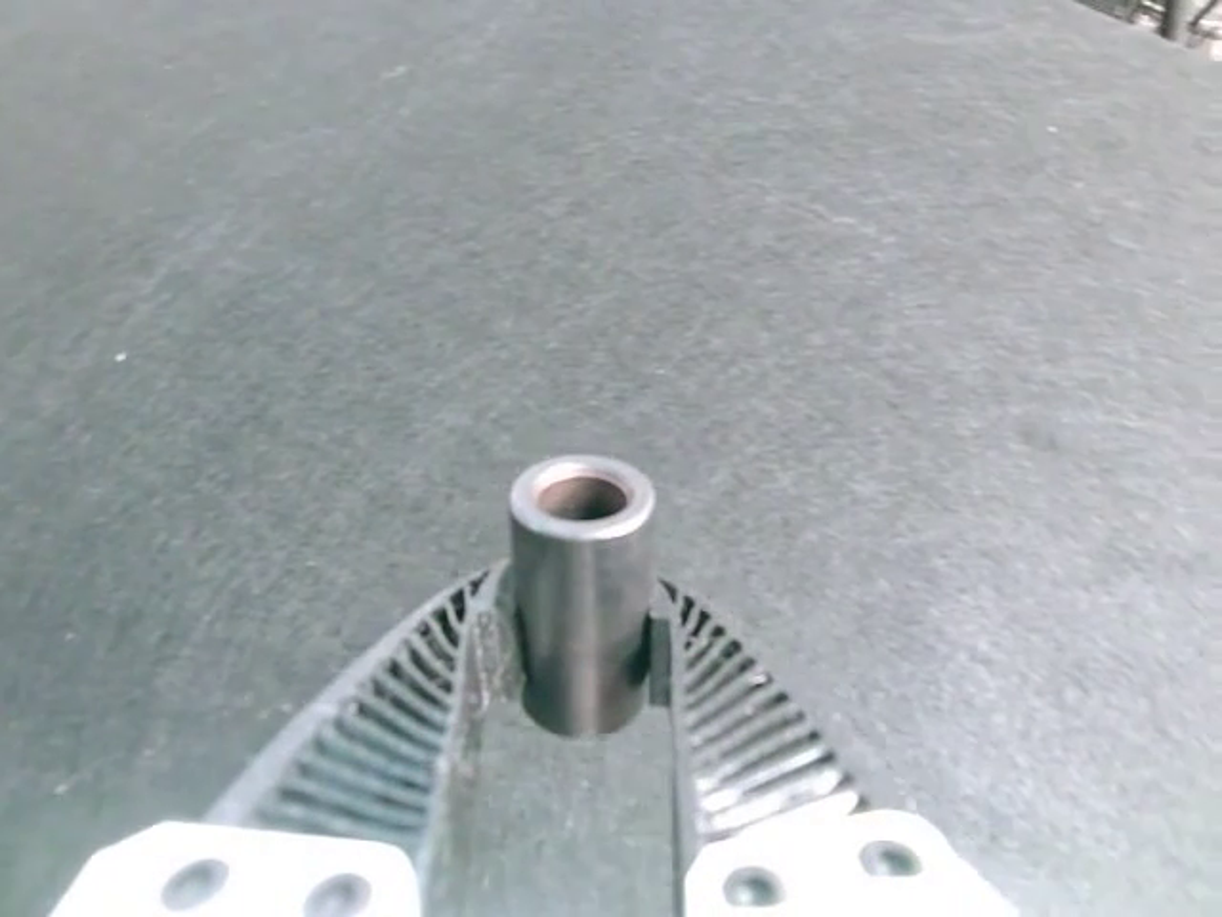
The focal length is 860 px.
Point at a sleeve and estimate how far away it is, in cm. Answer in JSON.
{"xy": [583, 554], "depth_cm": 11.3}
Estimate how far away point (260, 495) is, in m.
0.203
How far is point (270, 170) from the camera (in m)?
0.263
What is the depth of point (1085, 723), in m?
0.186
